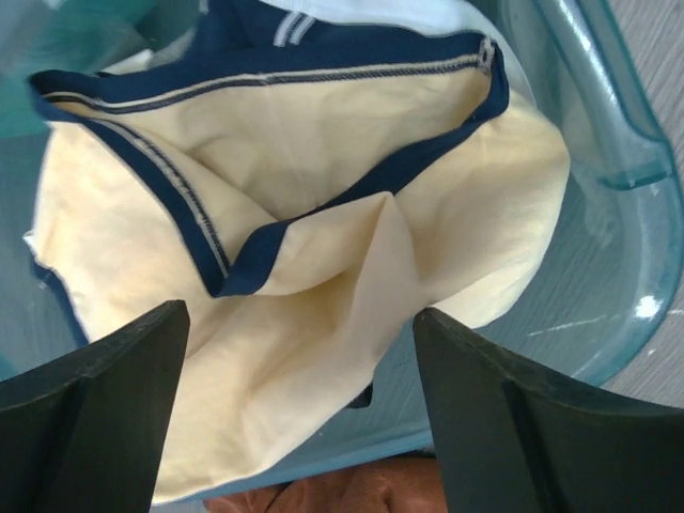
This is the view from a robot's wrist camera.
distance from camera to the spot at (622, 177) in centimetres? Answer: 14.6
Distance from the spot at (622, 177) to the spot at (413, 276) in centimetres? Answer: 6.9
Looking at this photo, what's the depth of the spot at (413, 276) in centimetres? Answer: 15.2
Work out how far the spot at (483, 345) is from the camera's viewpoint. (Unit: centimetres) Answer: 10.7
